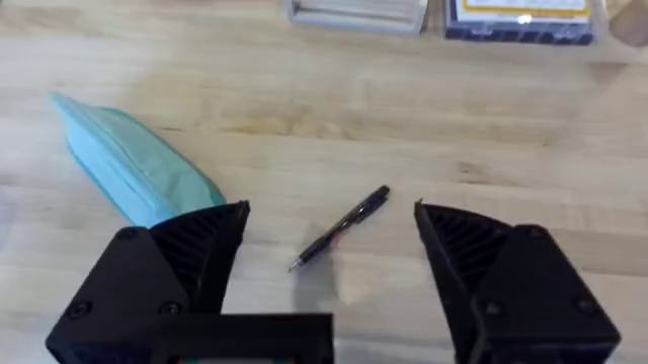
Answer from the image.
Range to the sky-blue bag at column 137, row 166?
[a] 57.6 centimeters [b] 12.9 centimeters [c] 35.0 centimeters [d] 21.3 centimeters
c
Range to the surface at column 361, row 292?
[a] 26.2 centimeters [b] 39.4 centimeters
b
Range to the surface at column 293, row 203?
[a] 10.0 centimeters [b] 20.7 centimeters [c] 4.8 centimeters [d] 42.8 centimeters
d
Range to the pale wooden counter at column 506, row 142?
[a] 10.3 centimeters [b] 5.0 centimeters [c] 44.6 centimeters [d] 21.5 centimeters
c
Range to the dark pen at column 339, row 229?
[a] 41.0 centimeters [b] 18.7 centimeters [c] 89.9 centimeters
a
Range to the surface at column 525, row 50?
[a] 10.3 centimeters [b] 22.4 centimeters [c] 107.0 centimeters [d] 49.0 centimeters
d
